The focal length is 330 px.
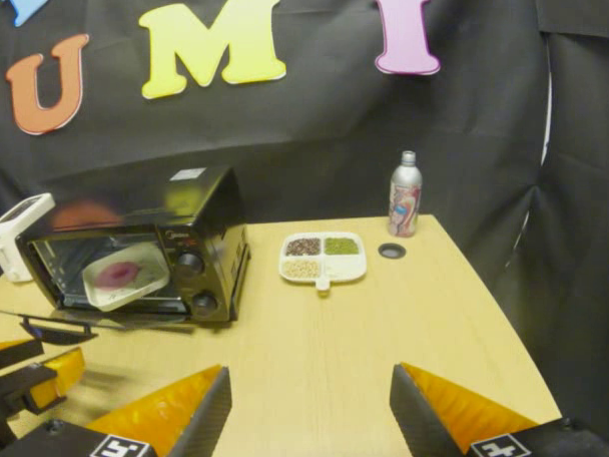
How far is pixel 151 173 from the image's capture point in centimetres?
73.5

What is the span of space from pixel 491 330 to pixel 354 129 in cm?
54.7

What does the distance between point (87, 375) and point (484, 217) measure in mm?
967

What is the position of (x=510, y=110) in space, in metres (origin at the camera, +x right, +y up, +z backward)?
(0.513, 0.345, -0.633)

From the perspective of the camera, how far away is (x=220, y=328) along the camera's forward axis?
44.4cm

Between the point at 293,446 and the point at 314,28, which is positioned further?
the point at 314,28

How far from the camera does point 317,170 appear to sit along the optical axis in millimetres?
747

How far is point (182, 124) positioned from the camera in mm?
689

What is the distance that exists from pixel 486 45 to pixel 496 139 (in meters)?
0.28

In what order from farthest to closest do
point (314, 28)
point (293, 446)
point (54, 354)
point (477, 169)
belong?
point (477, 169)
point (314, 28)
point (54, 354)
point (293, 446)

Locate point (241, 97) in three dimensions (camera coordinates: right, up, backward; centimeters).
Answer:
(-14.2, 34.0, -66.9)

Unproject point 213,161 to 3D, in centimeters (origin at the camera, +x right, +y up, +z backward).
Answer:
(-21.7, 18.3, -73.8)

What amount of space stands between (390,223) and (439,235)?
0.11 metres

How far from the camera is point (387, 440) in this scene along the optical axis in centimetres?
25.8

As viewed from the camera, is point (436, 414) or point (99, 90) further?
point (99, 90)

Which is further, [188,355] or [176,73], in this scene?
[176,73]

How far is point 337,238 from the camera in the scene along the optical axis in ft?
2.08

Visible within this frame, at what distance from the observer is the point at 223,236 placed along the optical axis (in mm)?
460

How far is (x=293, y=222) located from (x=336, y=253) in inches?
7.50

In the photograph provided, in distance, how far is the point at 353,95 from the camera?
0.66 metres

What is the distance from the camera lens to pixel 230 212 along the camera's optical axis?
0.52 meters

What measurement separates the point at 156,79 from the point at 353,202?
59.9 centimetres

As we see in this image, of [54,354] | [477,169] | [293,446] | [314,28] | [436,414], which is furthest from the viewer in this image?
[477,169]
